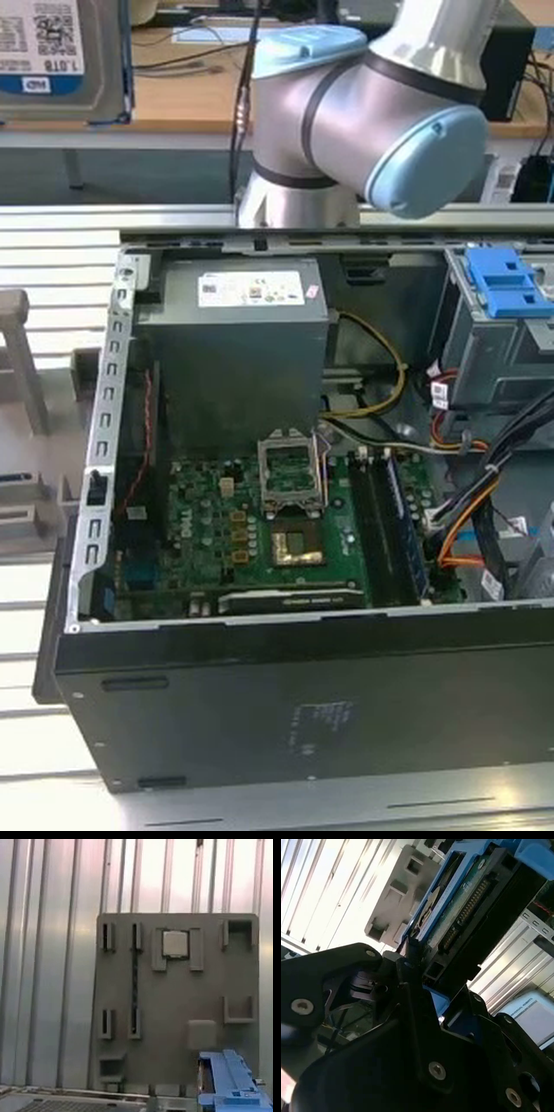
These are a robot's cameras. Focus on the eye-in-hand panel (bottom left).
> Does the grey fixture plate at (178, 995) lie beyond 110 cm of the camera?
no
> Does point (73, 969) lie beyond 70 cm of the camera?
no
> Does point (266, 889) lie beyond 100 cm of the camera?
no
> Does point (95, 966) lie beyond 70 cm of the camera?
no
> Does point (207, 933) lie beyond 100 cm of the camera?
no
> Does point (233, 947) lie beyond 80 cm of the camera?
no
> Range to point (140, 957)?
Roughly 54.4 cm.
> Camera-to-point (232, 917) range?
Estimated at 49.6 cm.
